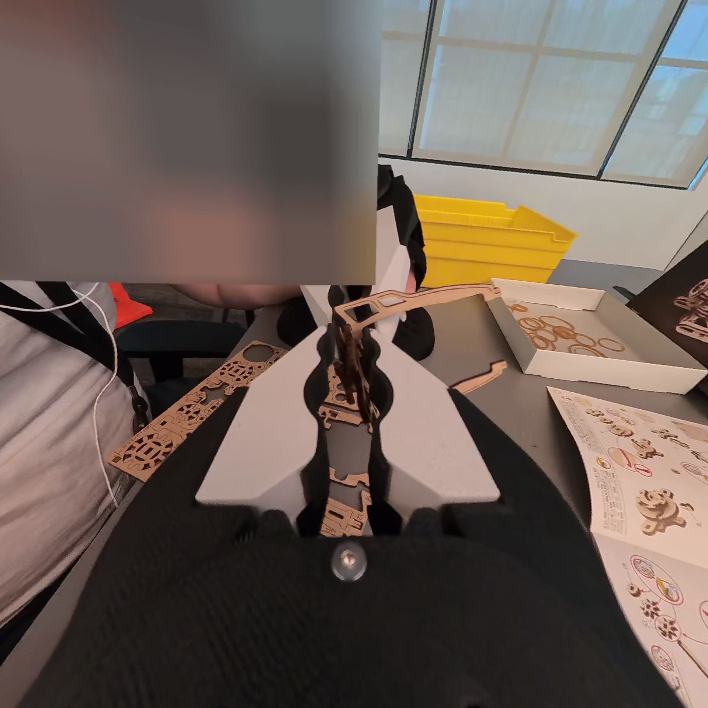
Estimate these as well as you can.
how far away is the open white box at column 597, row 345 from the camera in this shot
Roughly 37.7 centimeters
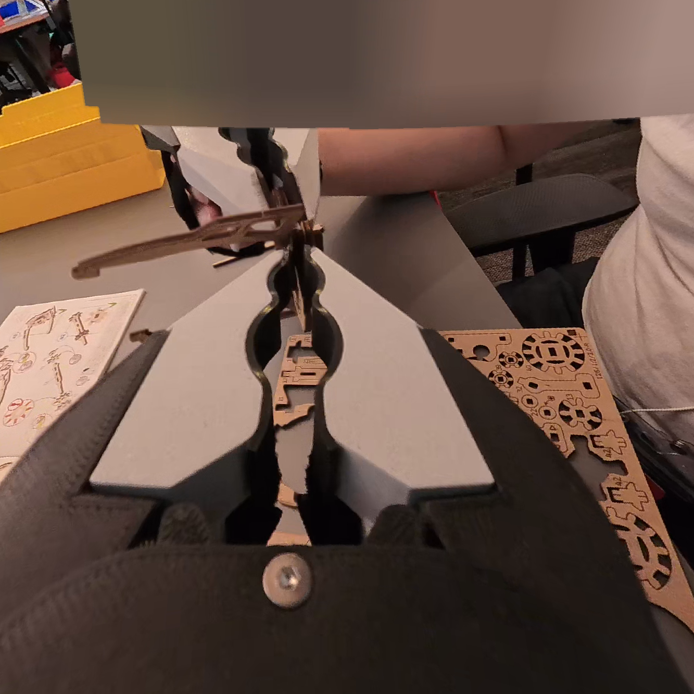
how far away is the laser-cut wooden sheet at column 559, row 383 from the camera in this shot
Roughly 24.3 centimeters
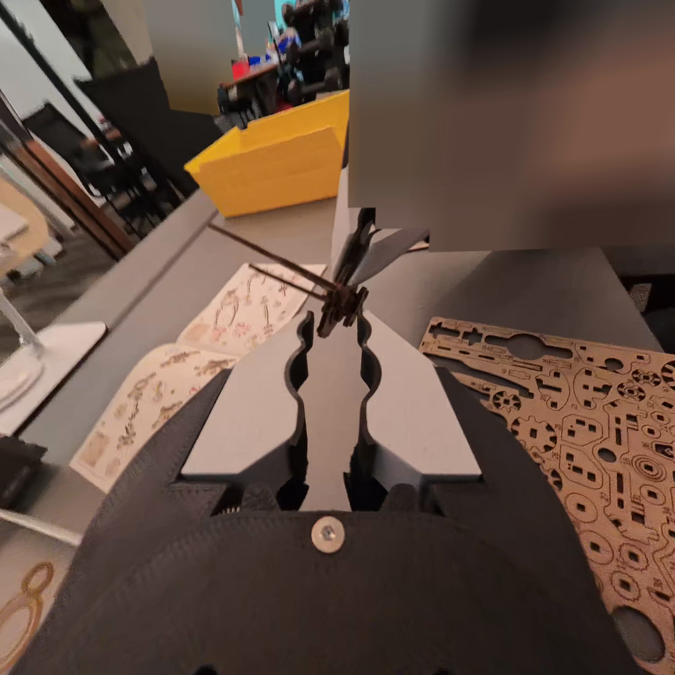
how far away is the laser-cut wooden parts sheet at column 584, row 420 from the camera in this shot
Roughly 17.2 centimeters
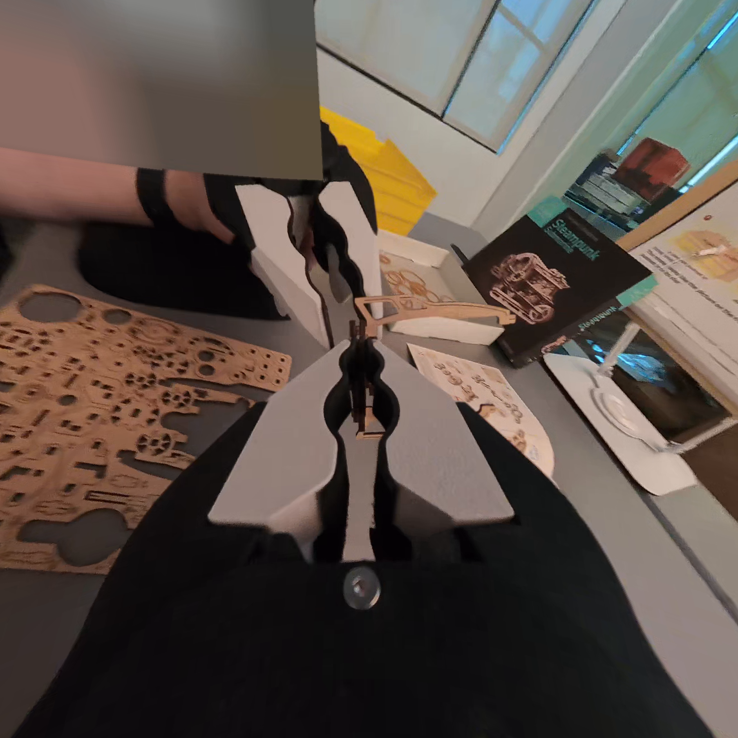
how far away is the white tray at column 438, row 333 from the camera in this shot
Roughly 39.3 centimeters
